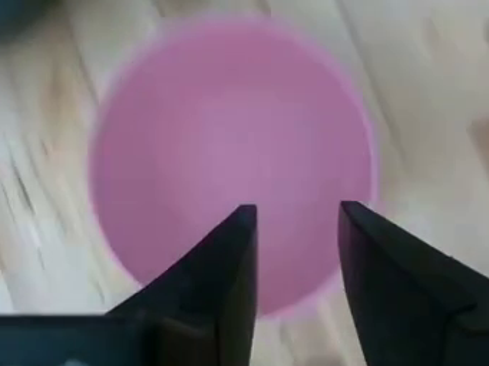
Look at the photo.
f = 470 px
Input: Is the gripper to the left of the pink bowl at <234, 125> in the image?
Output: Nope
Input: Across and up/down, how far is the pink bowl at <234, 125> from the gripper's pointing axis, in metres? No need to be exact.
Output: left by 0.02, then down by 0.03
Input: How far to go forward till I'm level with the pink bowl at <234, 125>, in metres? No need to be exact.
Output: 0.17
